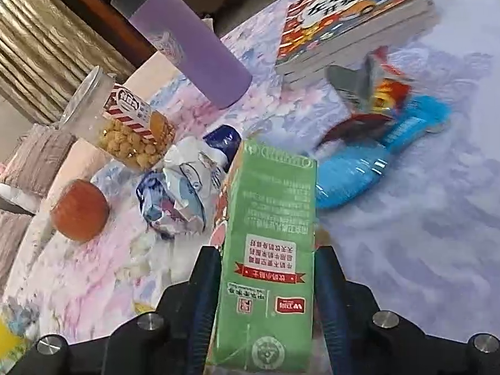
Operator: Do you know how wide the green carton is?
(1) 5.3 centimeters (2) 9.1 centimeters (3) 3.1 centimeters
Robot: 3
Operator: Tell me the distance between the camera and the green carton.
(1) 11.4 centimeters (2) 20.5 centimeters
Robot: 1
Operator: For this image, determine the depth of the purple bottle.
(1) 17.4 centimeters (2) 8.9 centimeters (3) 66.1 centimeters (4) 33.9 centimeters
Robot: 4
